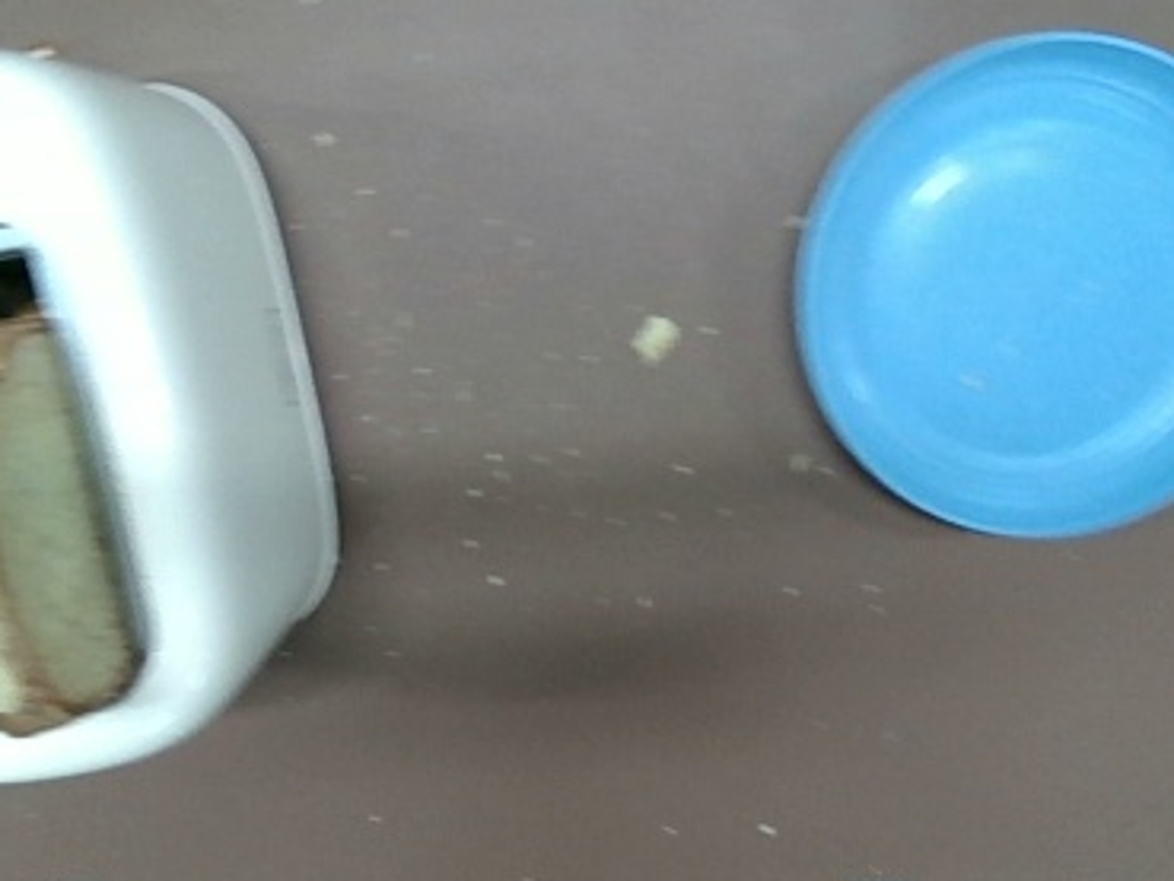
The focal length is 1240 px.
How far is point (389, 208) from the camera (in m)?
0.506
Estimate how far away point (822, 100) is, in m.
0.496
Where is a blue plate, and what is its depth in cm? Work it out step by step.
Location: (1051, 287)
Edge pixels: (1051, 33), (1051, 535)
Size in pixels = 535 − 33 = 502 px
True size ≈ 20.0 cm
Distance = focal length × true size ÷ size in pixels = 1240 × 20.0 ÷ 502 = 49.4 cm
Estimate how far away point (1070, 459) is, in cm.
51.0
